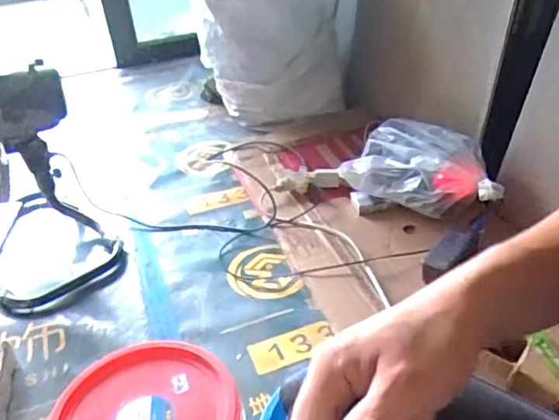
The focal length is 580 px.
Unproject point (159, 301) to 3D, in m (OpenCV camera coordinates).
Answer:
(-0.218, 0.167, 1.057)

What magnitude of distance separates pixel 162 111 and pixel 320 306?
956 mm

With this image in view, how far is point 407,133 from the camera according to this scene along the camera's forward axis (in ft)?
3.889

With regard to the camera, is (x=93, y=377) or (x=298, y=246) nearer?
(x=93, y=377)

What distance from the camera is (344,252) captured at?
110.1cm

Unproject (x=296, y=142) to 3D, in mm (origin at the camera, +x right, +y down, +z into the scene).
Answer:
(46, -175, 1497)

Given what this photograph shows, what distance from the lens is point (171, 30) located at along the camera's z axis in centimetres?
223.8

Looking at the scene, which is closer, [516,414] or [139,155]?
[516,414]

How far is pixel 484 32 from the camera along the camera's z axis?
1321mm

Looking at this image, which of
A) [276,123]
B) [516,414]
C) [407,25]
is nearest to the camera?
[516,414]

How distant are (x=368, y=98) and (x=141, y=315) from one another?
87.2cm

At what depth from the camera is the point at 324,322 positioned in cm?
99.9

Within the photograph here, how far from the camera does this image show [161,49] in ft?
6.544

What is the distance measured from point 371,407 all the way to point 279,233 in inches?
36.00

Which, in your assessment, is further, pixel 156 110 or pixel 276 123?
pixel 156 110

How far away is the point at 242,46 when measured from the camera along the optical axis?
1415 mm

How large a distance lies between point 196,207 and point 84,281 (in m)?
0.305

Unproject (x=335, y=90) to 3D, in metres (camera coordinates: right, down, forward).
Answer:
(0.149, -0.317, 1.520)

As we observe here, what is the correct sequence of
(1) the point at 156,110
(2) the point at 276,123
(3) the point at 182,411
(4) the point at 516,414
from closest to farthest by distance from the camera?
1. (4) the point at 516,414
2. (3) the point at 182,411
3. (2) the point at 276,123
4. (1) the point at 156,110

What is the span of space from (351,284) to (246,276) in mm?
204

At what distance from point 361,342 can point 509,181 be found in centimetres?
92.1

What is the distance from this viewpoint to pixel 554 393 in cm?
83.5

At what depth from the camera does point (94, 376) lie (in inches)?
26.64
